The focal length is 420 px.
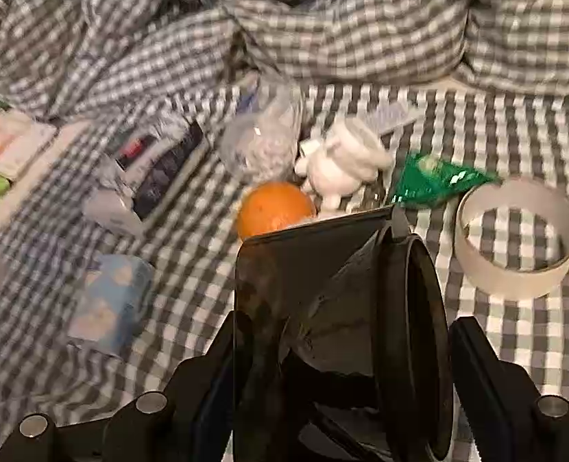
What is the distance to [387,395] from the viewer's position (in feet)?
0.269

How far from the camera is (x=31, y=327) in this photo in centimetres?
31.8

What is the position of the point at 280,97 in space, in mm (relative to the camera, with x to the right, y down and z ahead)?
(-5, -113, 351)

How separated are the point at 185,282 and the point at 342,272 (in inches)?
8.95

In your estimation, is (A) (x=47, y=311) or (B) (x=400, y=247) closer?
(B) (x=400, y=247)

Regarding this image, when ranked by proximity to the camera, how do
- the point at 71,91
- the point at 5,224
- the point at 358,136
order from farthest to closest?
the point at 71,91
the point at 5,224
the point at 358,136

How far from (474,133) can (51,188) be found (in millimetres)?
447

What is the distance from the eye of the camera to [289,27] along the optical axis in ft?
1.355

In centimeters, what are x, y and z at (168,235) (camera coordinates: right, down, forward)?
(-9.7, 0.4, 34.3)

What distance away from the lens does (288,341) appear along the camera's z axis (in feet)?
0.311

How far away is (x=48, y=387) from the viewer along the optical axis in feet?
0.910

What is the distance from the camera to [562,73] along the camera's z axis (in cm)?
29.9

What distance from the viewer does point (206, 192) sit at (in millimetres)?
369

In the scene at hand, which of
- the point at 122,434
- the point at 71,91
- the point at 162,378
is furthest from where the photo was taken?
the point at 71,91

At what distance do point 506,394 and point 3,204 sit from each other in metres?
0.580

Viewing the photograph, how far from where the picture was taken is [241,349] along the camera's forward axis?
101 mm

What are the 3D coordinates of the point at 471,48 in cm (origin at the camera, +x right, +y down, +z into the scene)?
(18.1, -18.3, 36.5)

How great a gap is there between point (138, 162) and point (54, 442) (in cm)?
32.4

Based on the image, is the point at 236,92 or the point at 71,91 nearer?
the point at 236,92

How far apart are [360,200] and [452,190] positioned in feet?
0.256

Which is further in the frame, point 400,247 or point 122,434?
point 400,247

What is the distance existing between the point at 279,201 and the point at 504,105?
0.230 meters

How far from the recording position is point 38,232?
1.284 feet
